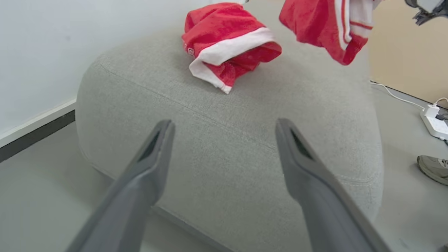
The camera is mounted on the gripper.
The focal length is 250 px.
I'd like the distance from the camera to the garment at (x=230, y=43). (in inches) 14.9 in.
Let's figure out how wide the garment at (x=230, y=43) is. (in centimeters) 13.5 cm.
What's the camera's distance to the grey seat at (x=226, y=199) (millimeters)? 390 mm.
